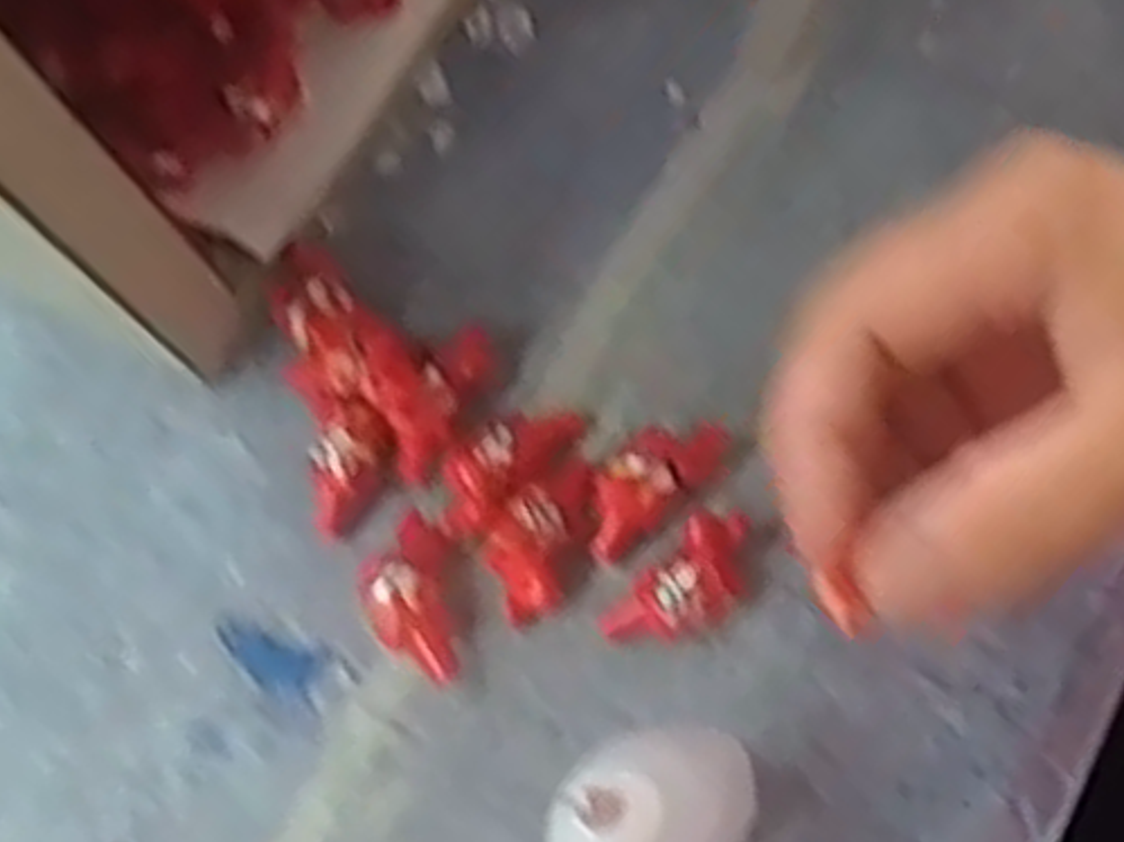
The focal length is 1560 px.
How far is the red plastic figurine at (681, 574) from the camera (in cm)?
33.9
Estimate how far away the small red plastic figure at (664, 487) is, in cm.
34.6
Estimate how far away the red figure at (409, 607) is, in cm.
34.1
